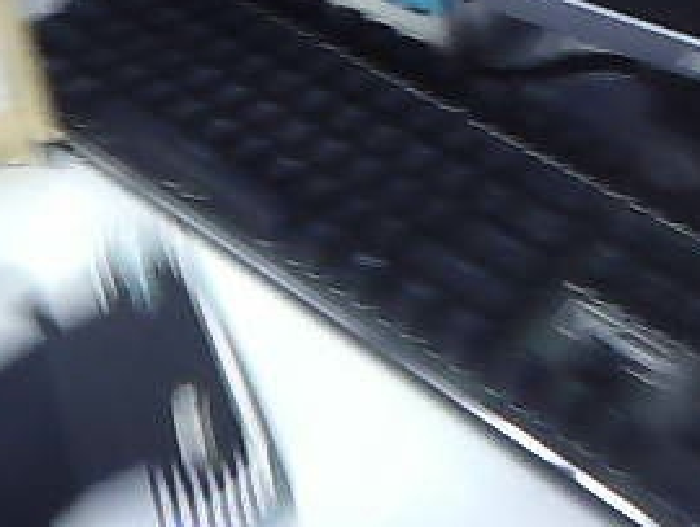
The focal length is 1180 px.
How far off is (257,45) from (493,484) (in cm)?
22.9

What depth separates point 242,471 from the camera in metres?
0.22

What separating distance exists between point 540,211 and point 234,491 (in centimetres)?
29.0

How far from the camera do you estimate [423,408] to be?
0.48 metres

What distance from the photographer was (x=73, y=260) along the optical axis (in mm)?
522

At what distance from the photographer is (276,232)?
0.49 meters

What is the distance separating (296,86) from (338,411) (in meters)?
0.15

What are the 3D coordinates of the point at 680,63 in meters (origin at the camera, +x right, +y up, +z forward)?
(0.115, 0.069, 0.405)

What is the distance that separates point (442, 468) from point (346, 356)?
6.2 cm

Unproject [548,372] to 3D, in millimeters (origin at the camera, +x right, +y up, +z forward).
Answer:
(73, -40, 444)

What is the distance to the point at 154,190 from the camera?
1.716 ft

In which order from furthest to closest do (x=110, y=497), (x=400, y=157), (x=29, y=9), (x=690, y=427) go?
(x=29, y=9) → (x=400, y=157) → (x=690, y=427) → (x=110, y=497)

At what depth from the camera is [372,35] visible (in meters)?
0.55

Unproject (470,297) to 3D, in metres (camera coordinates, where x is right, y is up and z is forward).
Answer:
(0.047, -0.013, 0.460)

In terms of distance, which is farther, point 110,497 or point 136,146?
point 136,146

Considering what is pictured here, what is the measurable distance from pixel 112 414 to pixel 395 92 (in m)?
0.33

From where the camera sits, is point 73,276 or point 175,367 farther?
point 73,276

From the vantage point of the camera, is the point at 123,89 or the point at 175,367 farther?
the point at 123,89

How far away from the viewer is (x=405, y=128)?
511 millimetres

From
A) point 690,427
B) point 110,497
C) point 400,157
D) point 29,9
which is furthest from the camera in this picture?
point 29,9

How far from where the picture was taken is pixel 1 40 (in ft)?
1.70

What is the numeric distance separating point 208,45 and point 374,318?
0.17 metres

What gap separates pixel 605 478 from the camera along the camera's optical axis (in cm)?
42.7
